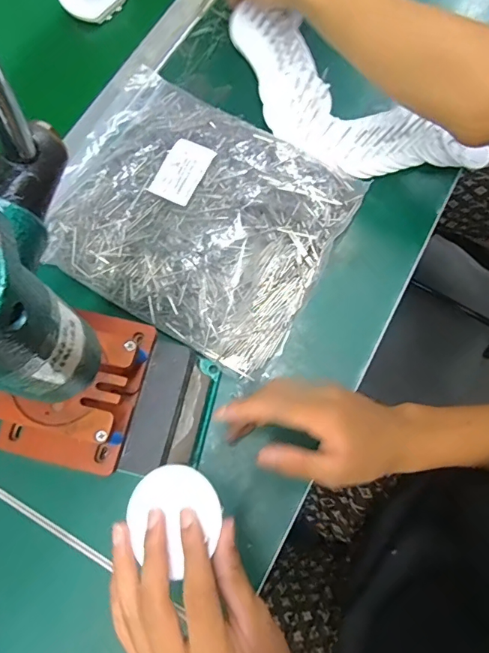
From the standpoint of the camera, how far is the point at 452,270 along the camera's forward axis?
3.595 feet

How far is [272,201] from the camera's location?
0.41m

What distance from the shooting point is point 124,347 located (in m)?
0.30

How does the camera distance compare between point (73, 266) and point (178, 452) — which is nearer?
point (178, 452)

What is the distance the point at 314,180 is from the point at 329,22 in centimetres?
12.9

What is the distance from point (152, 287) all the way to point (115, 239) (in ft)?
0.18

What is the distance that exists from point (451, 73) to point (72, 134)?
14.04 inches

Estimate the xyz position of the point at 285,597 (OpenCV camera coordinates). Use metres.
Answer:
(0.047, 0.312, 0.511)

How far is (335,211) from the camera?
0.42 meters

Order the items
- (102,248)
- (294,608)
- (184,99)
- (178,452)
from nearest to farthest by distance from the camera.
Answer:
(178,452)
(102,248)
(184,99)
(294,608)

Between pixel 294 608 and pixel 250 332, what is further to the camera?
pixel 294 608

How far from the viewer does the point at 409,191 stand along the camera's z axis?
1.486 feet

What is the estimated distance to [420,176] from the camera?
45.3 centimetres

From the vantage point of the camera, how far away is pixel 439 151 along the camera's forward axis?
17.66 inches

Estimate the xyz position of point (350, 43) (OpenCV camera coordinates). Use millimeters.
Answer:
(90, -239, 376)

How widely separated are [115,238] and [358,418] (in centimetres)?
25.8

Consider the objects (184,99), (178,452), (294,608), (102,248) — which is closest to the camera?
(178,452)

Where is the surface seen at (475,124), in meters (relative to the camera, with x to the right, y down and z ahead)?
(0.183, -0.160, 0.351)

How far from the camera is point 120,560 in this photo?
10.51 inches

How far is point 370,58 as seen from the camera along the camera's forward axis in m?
0.37

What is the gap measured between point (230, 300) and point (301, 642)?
0.38 meters

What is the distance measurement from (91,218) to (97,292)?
0.221ft

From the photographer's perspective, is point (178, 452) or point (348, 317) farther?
point (348, 317)
